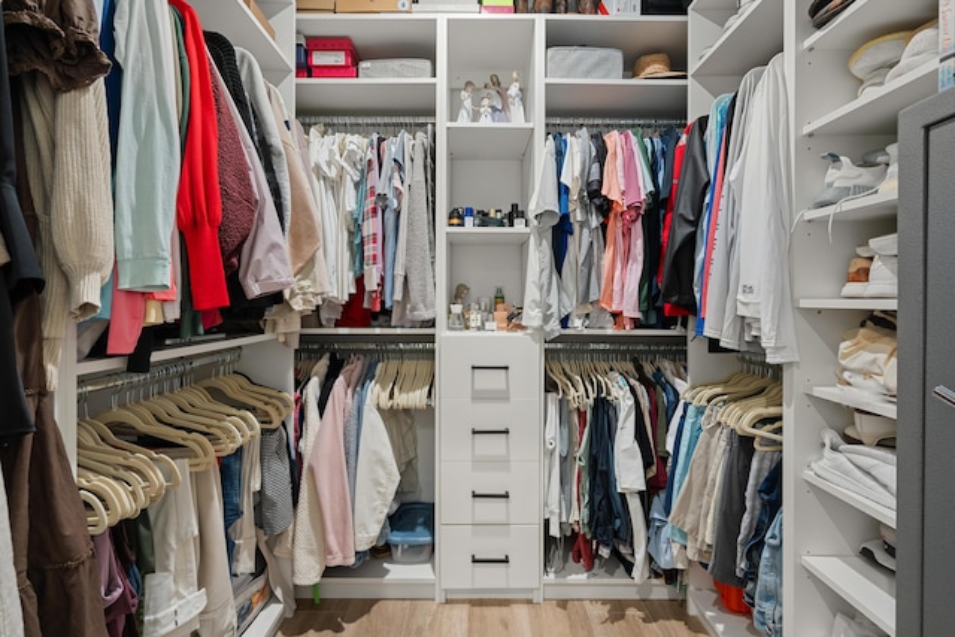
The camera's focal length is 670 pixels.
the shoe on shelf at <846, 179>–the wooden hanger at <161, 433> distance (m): 1.92
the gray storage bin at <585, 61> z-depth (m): 2.72
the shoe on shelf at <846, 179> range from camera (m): 1.73
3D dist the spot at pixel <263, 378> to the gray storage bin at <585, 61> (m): 1.80
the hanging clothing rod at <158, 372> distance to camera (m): 2.07
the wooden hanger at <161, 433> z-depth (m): 1.77
